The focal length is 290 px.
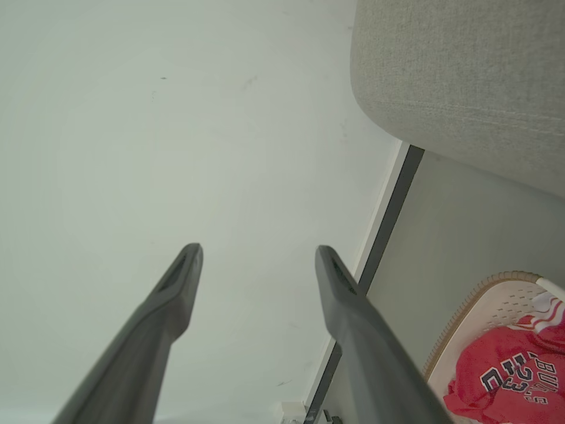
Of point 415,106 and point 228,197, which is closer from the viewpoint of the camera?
point 415,106

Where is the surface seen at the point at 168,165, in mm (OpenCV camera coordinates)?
(-251, -101, 619)

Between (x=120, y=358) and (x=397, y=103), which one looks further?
(x=397, y=103)

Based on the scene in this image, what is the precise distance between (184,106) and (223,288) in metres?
0.467

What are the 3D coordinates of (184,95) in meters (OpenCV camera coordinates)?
(-0.197, -0.231, 0.574)

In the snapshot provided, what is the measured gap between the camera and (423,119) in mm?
276

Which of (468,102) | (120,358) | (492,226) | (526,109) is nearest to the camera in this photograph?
(120,358)

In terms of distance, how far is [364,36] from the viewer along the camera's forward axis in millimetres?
335

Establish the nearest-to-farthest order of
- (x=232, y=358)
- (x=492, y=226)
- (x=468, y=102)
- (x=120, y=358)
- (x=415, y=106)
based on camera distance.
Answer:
1. (x=120, y=358)
2. (x=468, y=102)
3. (x=415, y=106)
4. (x=492, y=226)
5. (x=232, y=358)

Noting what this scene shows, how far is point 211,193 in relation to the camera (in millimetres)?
662

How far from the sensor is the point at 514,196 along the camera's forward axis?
1.651ft

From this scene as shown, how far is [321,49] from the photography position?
595 millimetres

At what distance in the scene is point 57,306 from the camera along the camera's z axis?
691mm

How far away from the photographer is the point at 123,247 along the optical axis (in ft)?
2.195

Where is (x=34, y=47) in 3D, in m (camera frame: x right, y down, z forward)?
(-0.450, -0.300, 0.491)

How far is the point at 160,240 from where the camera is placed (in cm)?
68.1

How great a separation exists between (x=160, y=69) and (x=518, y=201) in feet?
2.221

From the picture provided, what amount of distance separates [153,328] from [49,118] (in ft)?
2.196

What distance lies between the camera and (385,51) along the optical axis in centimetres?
29.2

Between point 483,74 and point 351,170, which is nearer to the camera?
point 483,74

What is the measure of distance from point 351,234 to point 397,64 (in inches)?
21.52

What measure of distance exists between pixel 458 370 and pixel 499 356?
5.9 cm

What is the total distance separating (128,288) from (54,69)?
0.512m
